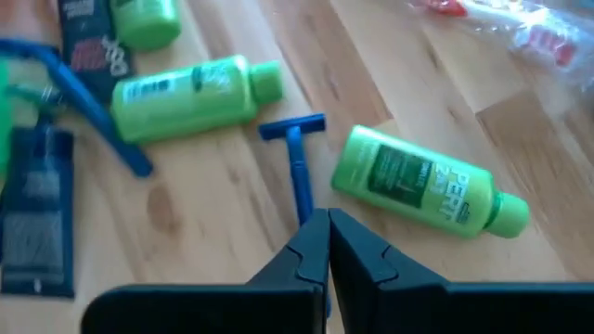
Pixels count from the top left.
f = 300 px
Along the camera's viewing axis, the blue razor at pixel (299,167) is 17 centimetres out.
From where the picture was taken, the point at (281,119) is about 19 centimetres away.
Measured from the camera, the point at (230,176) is 18 centimetres away.
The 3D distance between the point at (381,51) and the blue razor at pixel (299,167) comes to 9 centimetres.
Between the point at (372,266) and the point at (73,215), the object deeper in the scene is the point at (73,215).
